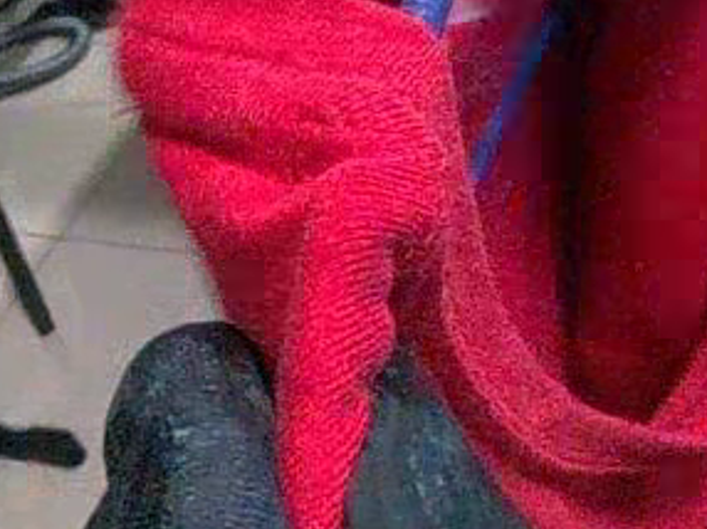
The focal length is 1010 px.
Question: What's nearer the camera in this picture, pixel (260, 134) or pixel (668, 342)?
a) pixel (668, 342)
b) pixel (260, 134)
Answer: b

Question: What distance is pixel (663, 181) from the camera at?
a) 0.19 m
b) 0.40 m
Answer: a

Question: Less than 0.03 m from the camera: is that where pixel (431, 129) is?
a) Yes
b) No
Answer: b

